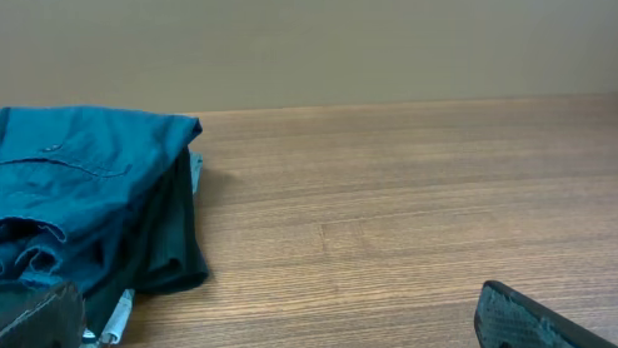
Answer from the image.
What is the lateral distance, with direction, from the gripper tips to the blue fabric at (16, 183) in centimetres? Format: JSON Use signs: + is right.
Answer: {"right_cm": -18.8}
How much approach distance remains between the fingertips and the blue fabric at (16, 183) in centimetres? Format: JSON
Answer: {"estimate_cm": 17.6}
